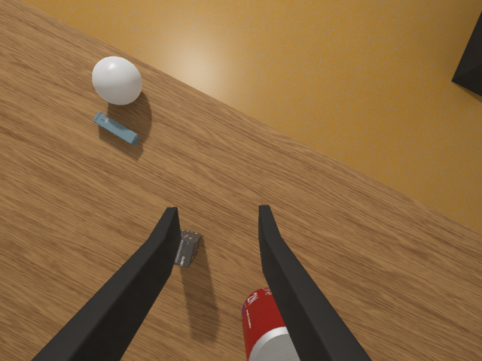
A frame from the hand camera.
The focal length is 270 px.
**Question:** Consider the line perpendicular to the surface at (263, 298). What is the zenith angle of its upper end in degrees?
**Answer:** 90

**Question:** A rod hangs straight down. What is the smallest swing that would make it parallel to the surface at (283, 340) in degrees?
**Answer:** 90

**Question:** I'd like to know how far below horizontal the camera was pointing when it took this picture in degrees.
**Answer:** 84

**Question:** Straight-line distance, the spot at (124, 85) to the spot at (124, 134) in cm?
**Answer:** 6

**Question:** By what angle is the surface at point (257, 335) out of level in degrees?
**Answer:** 89

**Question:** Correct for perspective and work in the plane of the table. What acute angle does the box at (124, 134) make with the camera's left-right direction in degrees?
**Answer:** 31

